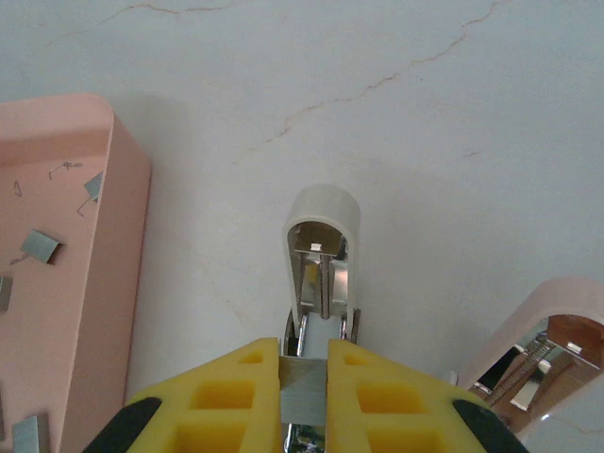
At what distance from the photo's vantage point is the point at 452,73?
19.4 cm

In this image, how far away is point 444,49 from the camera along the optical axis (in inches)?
7.86

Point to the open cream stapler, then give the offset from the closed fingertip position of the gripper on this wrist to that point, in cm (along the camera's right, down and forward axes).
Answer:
(321, 247), offset (0.5, -2.7, 1.4)

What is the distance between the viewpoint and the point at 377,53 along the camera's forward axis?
0.21 m

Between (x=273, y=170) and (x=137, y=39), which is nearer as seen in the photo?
(x=273, y=170)

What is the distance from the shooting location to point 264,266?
6.92 inches

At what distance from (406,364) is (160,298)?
117 millimetres

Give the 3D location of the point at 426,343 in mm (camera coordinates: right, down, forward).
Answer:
(52, 48, 153)

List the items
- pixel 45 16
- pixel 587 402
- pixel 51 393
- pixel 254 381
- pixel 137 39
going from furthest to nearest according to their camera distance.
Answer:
1. pixel 45 16
2. pixel 137 39
3. pixel 51 393
4. pixel 587 402
5. pixel 254 381

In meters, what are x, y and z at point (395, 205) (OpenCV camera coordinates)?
(0.045, -0.010, 0.175)

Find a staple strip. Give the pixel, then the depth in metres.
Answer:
[304, 394], 0.096 metres

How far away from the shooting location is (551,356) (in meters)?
0.10

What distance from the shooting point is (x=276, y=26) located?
22.6cm

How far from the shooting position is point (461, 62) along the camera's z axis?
195 millimetres

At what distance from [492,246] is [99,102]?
0.19 m

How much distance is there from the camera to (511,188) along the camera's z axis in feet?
0.55

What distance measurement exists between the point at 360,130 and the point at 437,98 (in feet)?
0.14

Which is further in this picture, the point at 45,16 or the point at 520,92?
the point at 45,16

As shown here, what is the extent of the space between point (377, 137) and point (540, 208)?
0.266 feet
